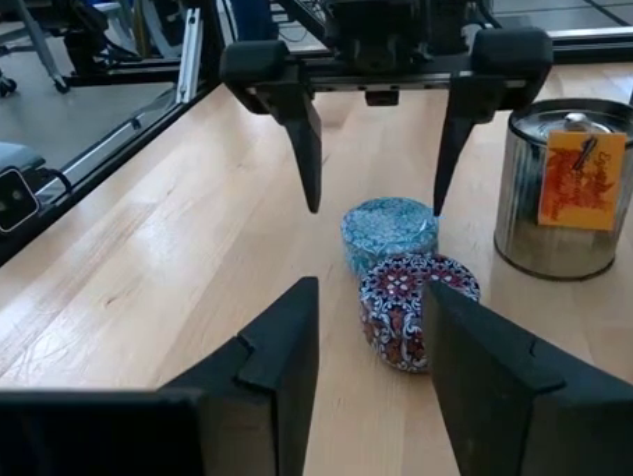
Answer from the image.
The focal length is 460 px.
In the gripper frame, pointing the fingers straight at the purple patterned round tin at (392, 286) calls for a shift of 0.018 metres to the right and 0.056 metres down.
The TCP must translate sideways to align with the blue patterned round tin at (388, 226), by 0.022 metres to the right.
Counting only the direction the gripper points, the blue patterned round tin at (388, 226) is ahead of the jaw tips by 0.170 metres.
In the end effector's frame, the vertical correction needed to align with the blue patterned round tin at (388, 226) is 0.045 metres down.
